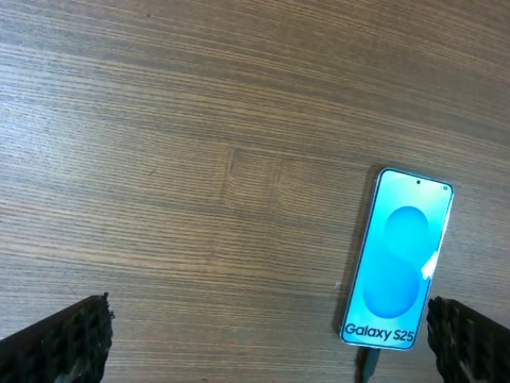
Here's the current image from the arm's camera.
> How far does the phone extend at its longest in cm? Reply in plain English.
At its longest, the phone measures roughly 14.5 centimeters.
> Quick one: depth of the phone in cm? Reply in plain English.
The image puts the phone at a depth of 28.1 centimeters.
